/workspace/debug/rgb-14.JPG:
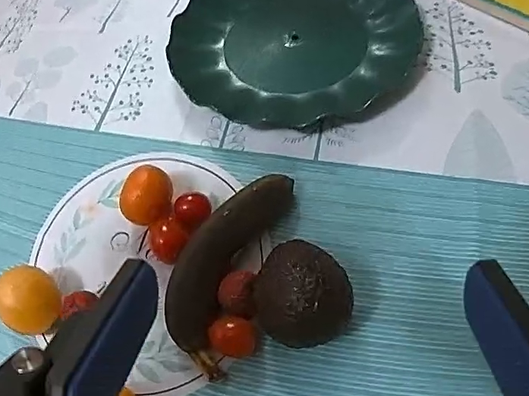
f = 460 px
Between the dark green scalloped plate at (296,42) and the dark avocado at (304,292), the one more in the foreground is the dark avocado.
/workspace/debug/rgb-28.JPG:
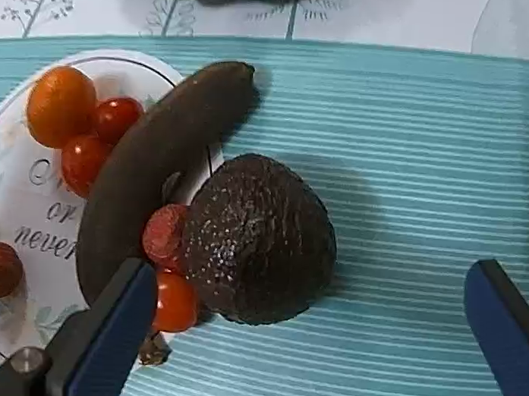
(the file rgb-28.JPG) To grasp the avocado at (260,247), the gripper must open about 2.3 in.
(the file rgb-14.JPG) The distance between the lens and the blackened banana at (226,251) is 11.7 in.
